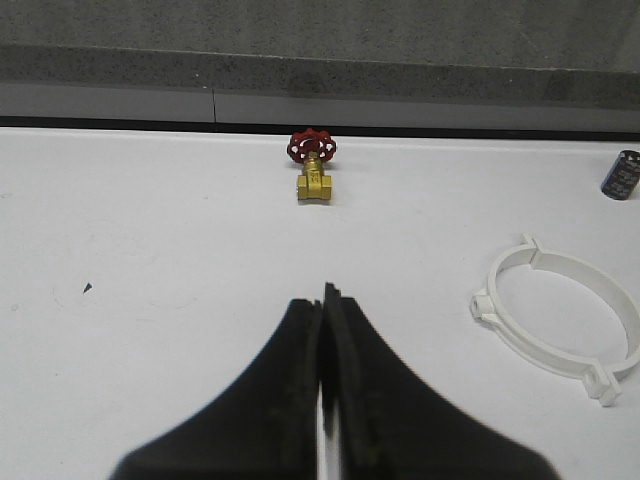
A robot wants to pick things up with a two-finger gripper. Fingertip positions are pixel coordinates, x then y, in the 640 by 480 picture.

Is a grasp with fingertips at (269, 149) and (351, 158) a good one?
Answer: Yes

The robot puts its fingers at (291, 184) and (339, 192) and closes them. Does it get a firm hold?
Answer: Yes

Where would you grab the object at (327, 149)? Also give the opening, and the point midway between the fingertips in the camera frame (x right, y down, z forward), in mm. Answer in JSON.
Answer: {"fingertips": [[293, 170], [333, 173]], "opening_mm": 42, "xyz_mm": [-8, -48, 507]}

